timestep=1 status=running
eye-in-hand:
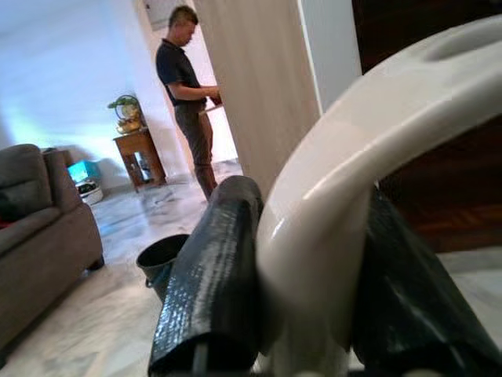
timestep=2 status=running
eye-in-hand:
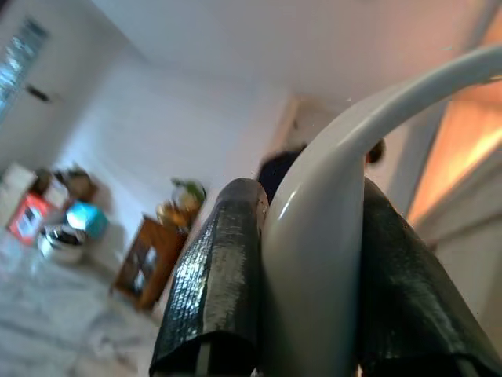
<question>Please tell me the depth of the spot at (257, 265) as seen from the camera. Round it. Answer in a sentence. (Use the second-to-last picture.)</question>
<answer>The spot at (257, 265) sits about 8 cm away.</answer>
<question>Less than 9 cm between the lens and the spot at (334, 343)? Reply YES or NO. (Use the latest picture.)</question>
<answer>YES.</answer>
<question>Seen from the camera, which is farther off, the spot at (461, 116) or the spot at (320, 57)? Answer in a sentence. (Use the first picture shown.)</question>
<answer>The spot at (320, 57) is deeper.</answer>
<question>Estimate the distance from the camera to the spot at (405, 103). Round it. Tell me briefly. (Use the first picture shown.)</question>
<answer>Roughly 8 cm.</answer>
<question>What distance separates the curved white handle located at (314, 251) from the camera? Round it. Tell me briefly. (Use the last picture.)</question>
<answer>Approximately 6 cm.</answer>
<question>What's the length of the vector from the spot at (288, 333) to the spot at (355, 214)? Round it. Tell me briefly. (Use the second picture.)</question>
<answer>Estimated: 3 cm.</answer>
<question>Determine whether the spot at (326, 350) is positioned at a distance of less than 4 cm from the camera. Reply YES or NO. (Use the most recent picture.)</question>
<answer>NO.</answer>
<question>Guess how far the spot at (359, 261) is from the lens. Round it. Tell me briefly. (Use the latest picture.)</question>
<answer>6 cm from the camera.</answer>
